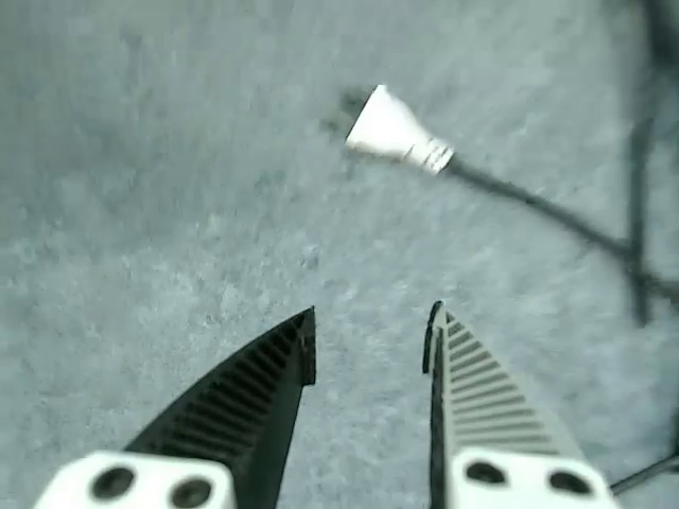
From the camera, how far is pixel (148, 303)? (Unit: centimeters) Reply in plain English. The depth of pixel (148, 303) is 21 centimeters.
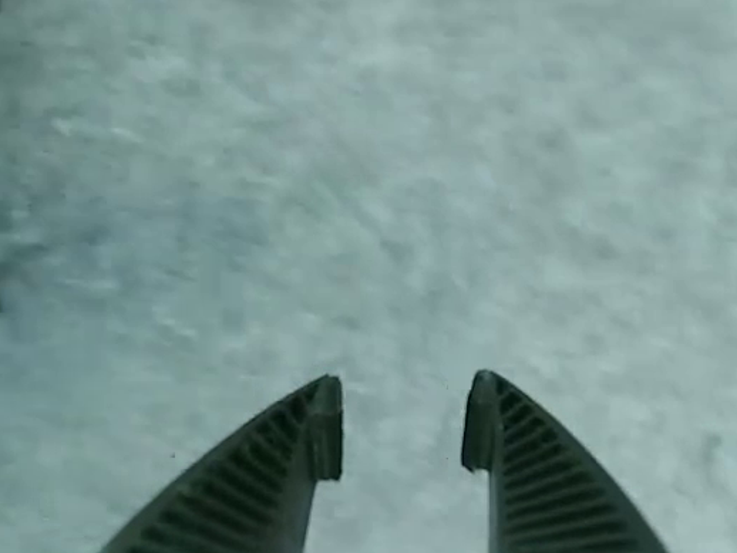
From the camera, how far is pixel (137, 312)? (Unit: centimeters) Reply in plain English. The depth of pixel (137, 312) is 20 centimeters.
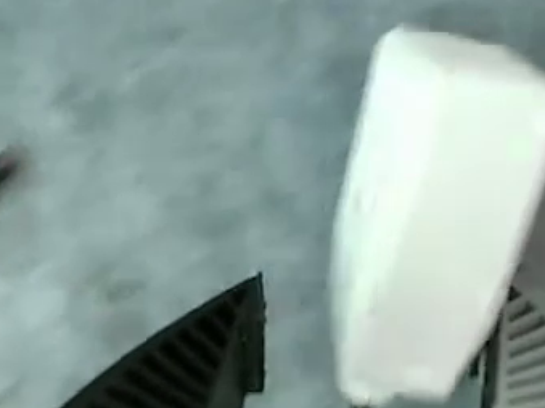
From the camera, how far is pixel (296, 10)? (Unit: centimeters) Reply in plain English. The depth of pixel (296, 10) is 12 centimeters.
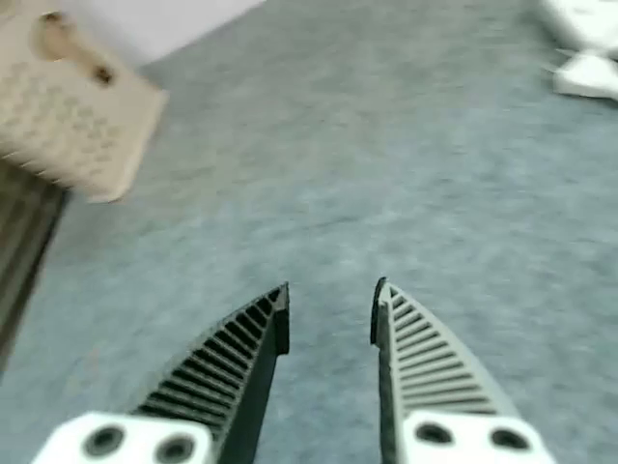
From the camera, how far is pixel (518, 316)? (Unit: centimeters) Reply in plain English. The depth of pixel (518, 316) is 20 centimeters.
